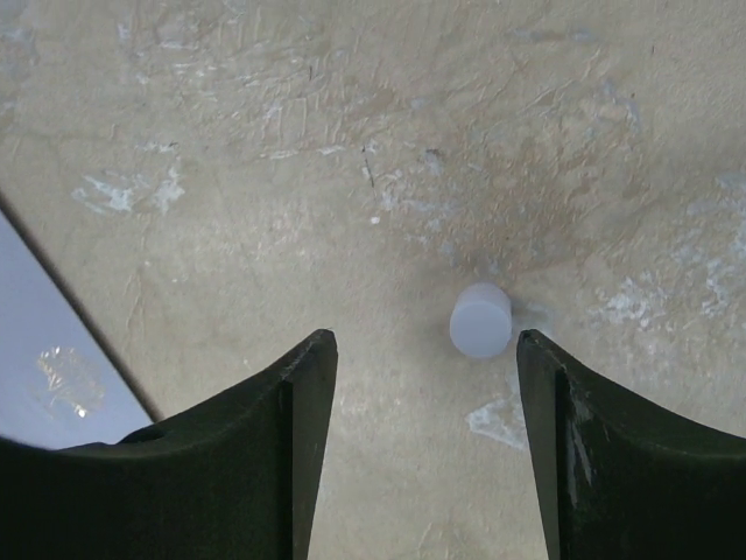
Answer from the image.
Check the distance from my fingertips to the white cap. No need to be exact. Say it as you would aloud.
Twenty-eight millimetres.

